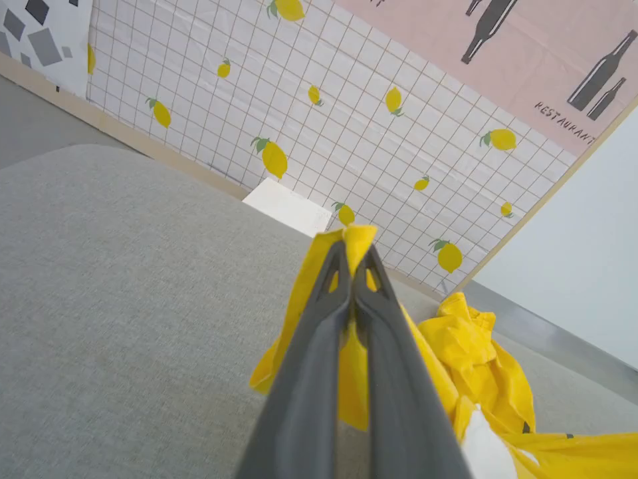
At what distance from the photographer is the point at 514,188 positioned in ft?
2.607

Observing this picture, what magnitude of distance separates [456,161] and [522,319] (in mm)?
768

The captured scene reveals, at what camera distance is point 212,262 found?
0.335 m

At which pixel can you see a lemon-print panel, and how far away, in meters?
[315, 133], 0.833 meters

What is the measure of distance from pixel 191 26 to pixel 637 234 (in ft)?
4.611

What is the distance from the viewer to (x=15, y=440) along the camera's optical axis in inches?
7.23

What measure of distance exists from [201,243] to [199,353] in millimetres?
127

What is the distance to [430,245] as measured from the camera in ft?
3.069

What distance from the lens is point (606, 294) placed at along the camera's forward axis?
1059 mm

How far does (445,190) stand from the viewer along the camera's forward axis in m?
0.839

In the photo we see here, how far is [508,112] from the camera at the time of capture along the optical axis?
709 mm

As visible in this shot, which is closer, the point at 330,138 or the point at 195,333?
the point at 195,333

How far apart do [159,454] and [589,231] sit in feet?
4.030

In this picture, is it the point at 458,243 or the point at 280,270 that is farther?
the point at 458,243

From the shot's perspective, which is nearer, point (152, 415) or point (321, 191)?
point (152, 415)

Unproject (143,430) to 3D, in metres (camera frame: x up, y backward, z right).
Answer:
(-0.121, -0.211, -0.110)

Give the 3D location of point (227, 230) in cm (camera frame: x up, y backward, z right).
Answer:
(1.1, -38.3, -10.5)

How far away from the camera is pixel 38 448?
0.608 ft
